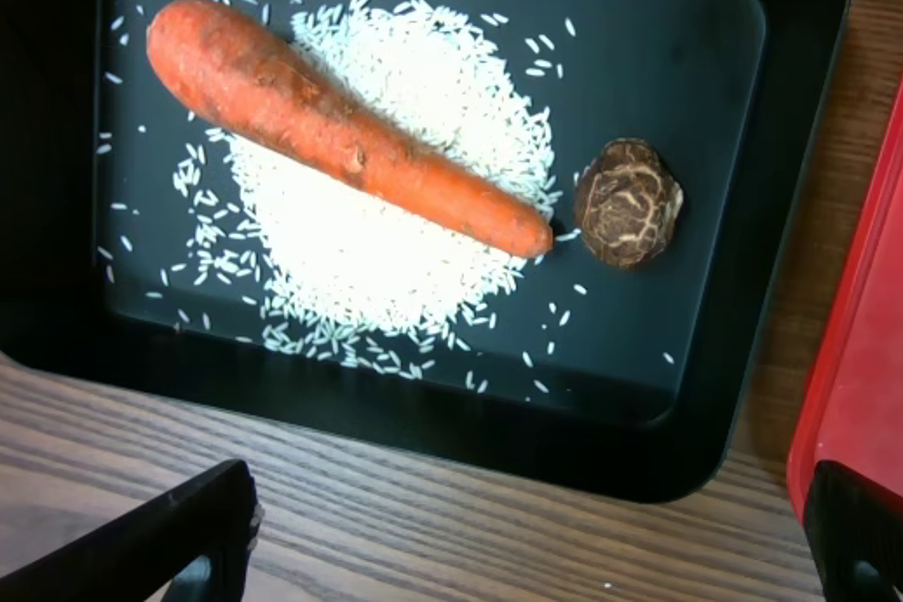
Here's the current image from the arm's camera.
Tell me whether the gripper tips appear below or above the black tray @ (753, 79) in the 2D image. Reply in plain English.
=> In the 2D image, the gripper tips are below the black tray @ (753, 79).
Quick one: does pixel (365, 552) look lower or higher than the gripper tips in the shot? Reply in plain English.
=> In the shot, pixel (365, 552) appears lower than the gripper tips.
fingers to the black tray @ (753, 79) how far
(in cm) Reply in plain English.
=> It measures 16.7 cm.
